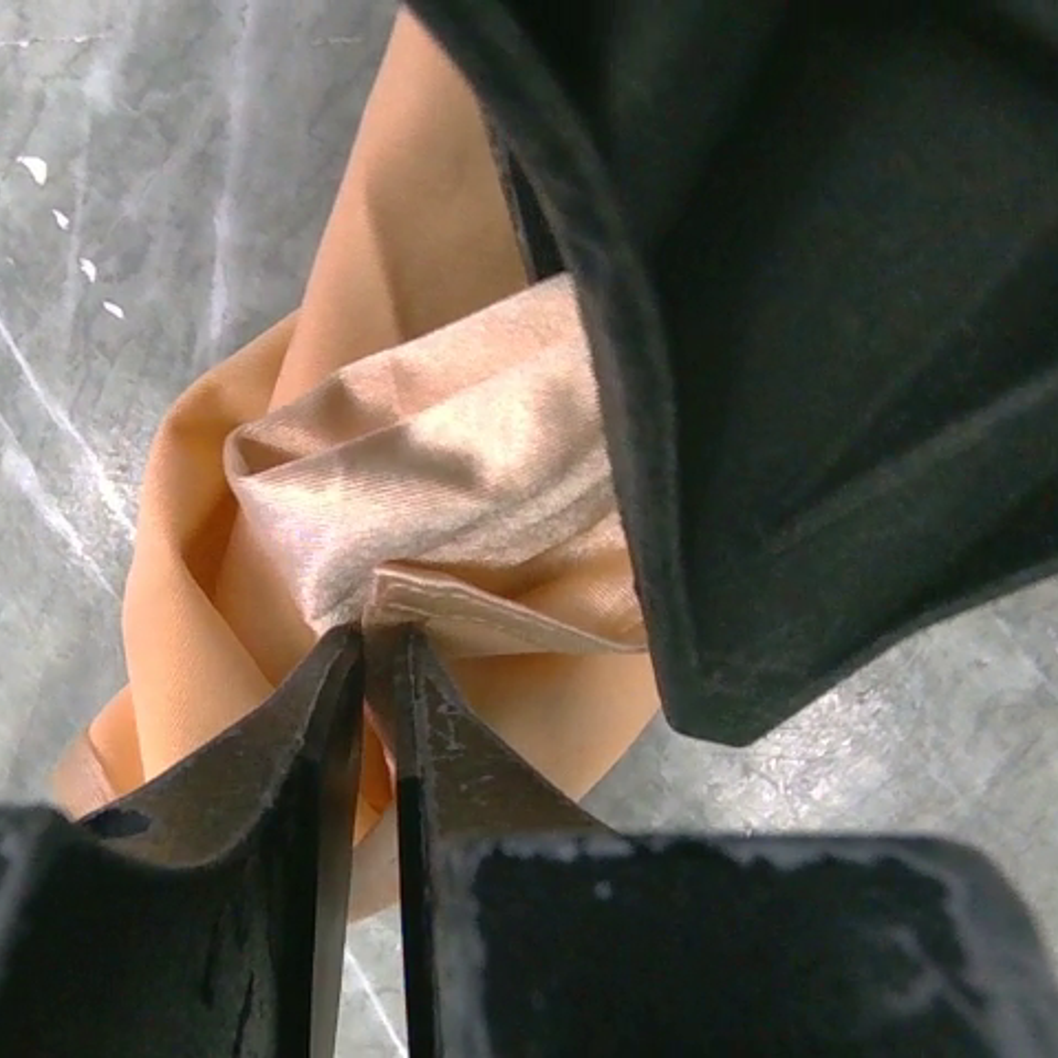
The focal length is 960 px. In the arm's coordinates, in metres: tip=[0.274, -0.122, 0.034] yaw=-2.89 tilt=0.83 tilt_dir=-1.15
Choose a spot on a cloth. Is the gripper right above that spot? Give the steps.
Cloth: pixel (375, 486)
Spot straight below the gripper: (408, 621)
Error right in the image ≈ 0.005 m, after correcting for the viewing angle (in raw pixels, the point is left of the landing spot)
Error up in the image ≈ 0.026 m
Image right, in the arm's axes = (cos(yaw), sin(yaw)) = (cos(-2.89), sin(-2.89)) = (-0.969, -0.249)
Image up, in the arm's axes = (-sin(yaw), cos(yaw)) = (0.249, -0.969)
Move = error right × image right + error up × image up = 0.005 × (-0.969, -0.249) + 0.026 × (0.249, -0.969) = (0.002, -0.026) m
Goal = tip + move = (0.274, -0.122) + (0.002, -0.026) = (0.276, -0.148) m
Distance to move = √(0.002² + (-0.026)²) = 0.026 m
Lined up (within 0.02 m)? 0.026 ≥ 0.02, so no
